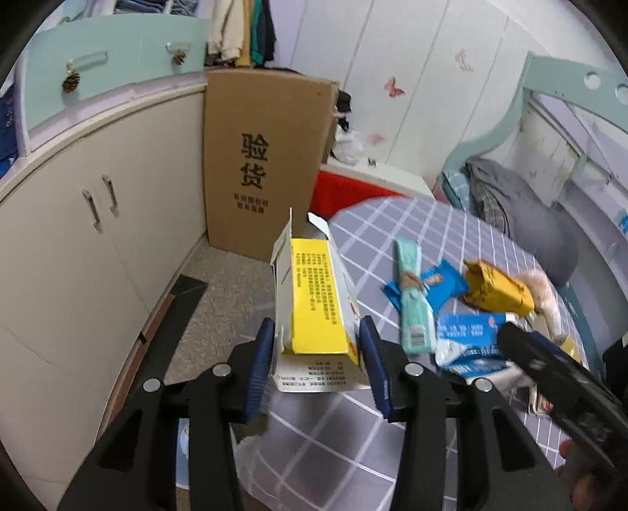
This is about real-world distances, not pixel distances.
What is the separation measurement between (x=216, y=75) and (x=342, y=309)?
0.865 meters

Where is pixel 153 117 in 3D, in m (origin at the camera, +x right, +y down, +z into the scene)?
(-0.451, -0.402, 0.466)

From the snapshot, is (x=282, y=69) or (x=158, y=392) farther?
(x=282, y=69)

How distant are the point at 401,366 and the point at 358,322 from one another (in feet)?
0.130

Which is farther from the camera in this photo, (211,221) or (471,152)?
(471,152)

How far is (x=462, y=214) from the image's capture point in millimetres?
391

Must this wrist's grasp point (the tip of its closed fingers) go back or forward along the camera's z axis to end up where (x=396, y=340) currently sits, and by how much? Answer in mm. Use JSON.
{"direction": "forward", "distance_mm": 49}

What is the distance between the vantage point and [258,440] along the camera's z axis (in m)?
0.116

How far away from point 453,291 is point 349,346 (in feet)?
0.576

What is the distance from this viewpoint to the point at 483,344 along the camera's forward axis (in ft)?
0.563

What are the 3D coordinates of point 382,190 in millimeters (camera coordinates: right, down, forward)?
(346, -381, 1195)

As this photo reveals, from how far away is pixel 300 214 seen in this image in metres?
0.948

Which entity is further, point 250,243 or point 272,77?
point 250,243

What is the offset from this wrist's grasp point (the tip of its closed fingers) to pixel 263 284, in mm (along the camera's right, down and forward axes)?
(-233, 61, 923)

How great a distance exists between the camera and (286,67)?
1.016 metres

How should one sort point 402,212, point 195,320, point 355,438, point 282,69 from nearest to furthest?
point 355,438 → point 402,212 → point 195,320 → point 282,69

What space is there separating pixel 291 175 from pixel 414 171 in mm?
978

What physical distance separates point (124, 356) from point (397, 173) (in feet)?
5.341

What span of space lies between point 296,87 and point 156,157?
475 mm

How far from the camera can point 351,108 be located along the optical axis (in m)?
1.200

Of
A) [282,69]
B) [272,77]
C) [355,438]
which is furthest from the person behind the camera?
[282,69]

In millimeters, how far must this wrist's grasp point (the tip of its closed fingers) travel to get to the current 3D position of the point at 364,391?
65

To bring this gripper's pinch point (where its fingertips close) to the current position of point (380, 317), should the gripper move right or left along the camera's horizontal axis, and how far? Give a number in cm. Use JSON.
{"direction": "right", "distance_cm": 5.4}

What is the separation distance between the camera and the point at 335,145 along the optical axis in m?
1.169

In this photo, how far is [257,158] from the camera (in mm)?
795

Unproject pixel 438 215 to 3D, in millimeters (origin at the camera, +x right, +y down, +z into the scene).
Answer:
(201, -77, 357)

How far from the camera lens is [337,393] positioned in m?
0.142
